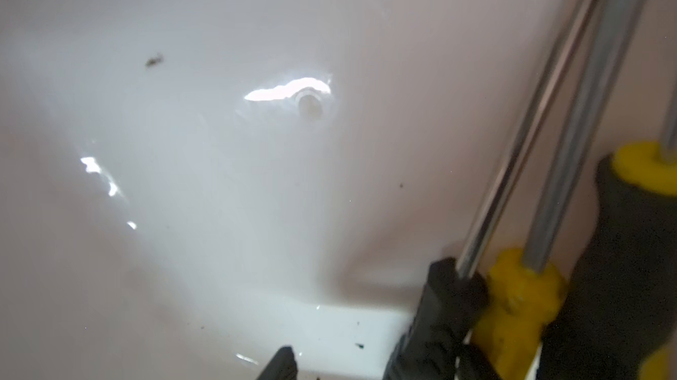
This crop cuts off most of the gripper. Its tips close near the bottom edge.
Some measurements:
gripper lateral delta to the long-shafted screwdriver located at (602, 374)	Right 51mm.
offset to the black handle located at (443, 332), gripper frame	Right 15mm / up 11mm / forward 1mm.
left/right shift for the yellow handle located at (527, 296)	Right 36mm.
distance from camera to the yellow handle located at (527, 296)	88mm.
